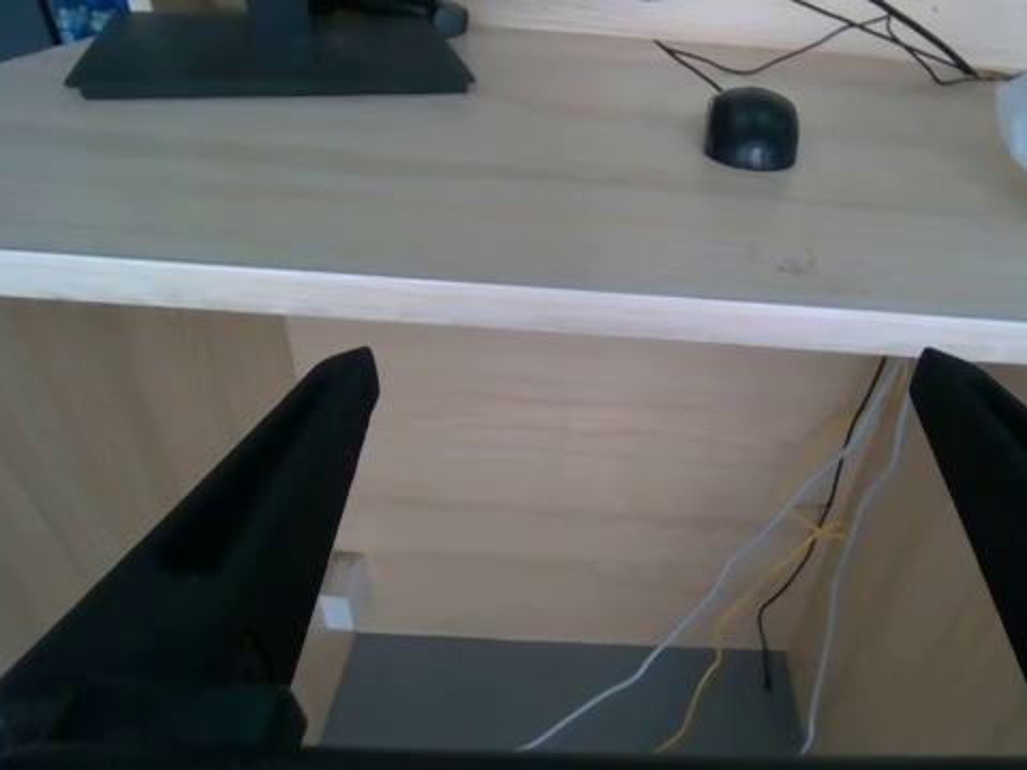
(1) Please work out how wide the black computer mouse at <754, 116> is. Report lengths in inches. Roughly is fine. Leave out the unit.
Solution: 2
